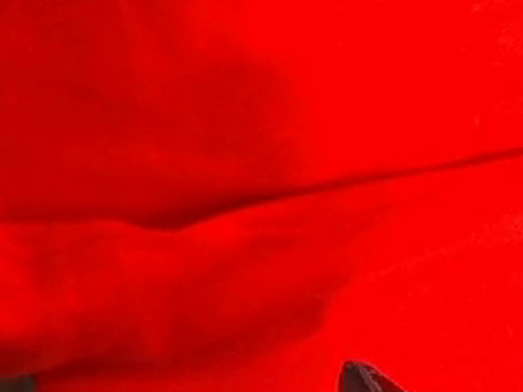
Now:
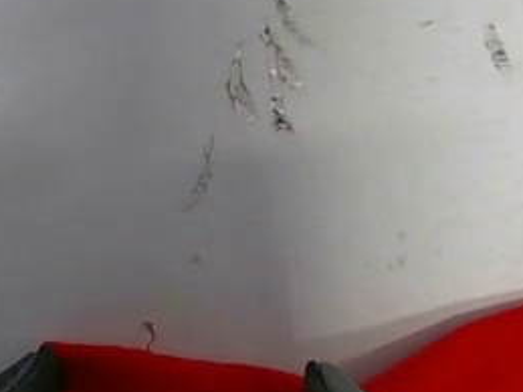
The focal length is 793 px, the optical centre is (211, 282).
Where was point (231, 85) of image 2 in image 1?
out of view
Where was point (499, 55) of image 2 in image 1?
out of view
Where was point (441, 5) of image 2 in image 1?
out of view
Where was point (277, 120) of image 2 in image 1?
out of view
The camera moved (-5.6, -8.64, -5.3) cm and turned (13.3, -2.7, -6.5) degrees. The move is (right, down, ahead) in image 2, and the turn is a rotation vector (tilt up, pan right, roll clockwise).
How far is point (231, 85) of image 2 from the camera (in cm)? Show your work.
Same point in image 1: out of view, so can't triangulate
Estimated depth ≈ 14.9 cm
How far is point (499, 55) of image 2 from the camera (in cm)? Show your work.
Same point in image 1: out of view, so can't triangulate
Estimated depth ≈ 15.9 cm
